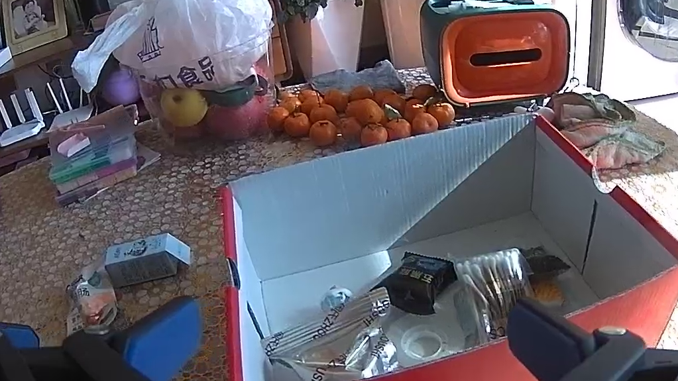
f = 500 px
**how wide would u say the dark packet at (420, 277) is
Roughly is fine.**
38 millimeters

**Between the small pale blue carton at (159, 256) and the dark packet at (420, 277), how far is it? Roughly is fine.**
251 millimeters

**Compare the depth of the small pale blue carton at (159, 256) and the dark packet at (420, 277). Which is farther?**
the small pale blue carton

